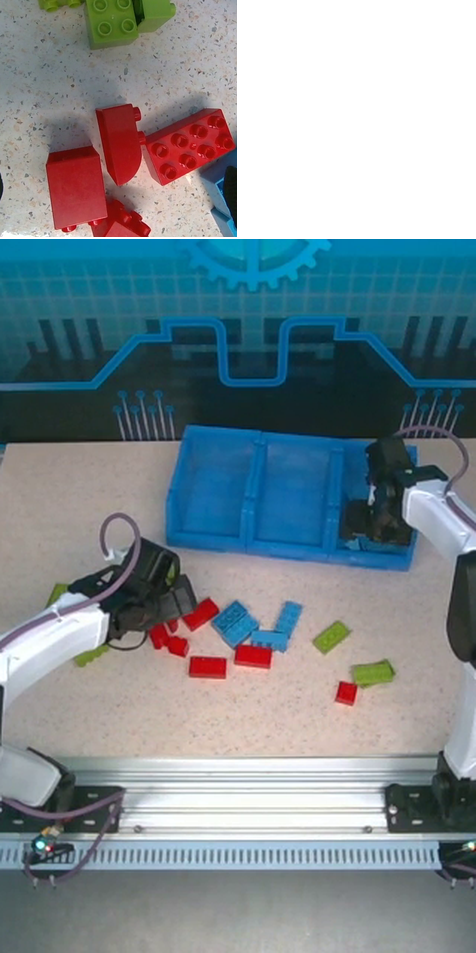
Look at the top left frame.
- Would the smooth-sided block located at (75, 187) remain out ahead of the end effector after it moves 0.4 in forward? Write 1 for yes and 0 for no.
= 1
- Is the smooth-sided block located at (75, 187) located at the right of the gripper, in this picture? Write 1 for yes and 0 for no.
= 0
